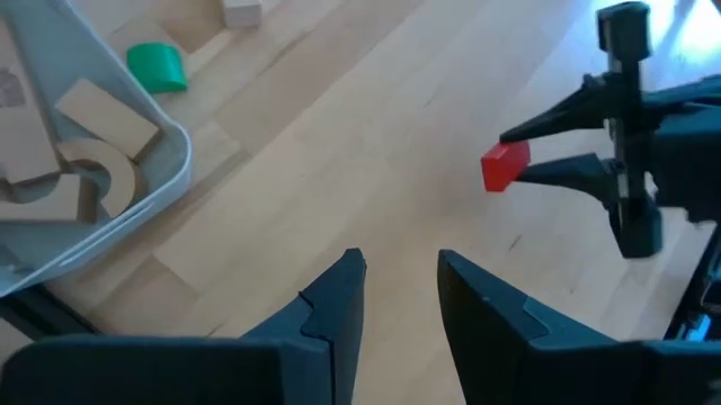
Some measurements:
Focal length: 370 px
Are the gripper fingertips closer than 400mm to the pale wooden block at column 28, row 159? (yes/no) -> yes
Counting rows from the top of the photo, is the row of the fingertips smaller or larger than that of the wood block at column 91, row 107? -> larger
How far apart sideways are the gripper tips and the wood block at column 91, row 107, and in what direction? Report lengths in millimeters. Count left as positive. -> 199
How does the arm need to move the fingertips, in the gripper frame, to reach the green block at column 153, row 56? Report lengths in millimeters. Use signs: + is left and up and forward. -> 166, 68, 191
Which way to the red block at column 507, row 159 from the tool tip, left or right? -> right
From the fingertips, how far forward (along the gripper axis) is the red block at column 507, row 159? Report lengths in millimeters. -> 192
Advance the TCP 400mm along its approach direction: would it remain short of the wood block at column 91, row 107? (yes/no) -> no
